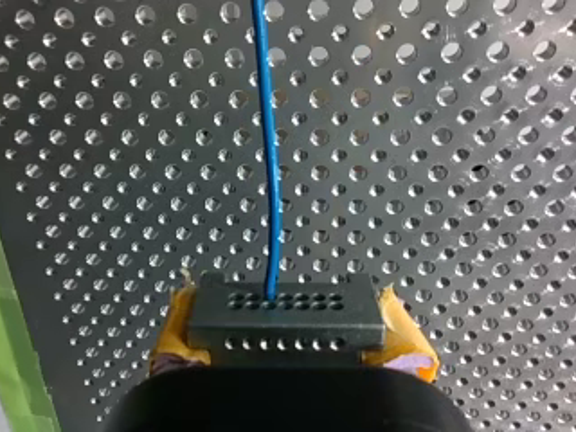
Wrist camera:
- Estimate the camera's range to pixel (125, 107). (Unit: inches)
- 11.0 inches
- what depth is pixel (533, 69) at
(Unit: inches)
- 9.9 inches
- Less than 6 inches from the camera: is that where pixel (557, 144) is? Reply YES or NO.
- NO
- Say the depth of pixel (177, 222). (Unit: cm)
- 31.2 centimetres
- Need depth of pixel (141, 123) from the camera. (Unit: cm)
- 28.3 centimetres
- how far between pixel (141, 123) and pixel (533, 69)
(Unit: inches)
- 7.5 inches
